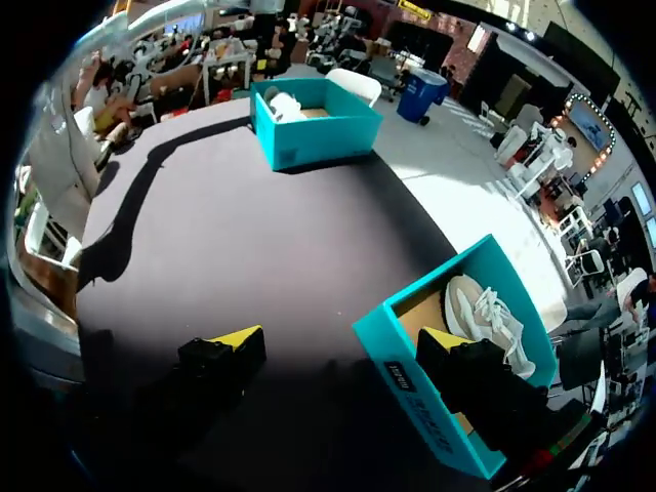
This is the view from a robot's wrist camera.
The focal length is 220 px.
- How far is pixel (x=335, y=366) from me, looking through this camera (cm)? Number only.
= 31.9
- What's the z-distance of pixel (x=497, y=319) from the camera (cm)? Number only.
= 30.6
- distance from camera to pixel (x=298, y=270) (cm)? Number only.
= 39.1
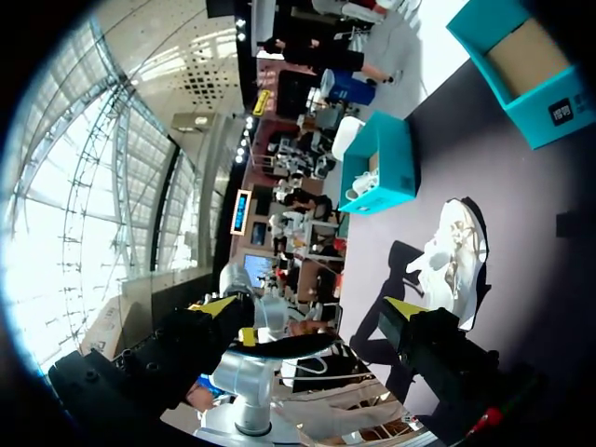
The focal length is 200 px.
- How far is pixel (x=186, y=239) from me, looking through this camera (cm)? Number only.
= 614.2
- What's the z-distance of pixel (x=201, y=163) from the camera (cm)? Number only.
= 617.3
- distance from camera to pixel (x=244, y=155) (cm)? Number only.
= 667.8
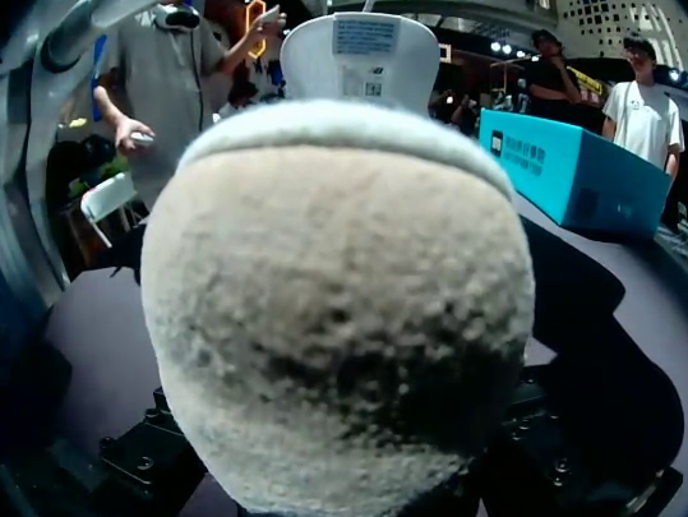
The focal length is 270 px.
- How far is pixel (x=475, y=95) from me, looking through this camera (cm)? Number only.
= 492.8
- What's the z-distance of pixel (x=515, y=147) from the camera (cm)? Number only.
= 38.3
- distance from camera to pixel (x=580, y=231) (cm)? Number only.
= 26.9
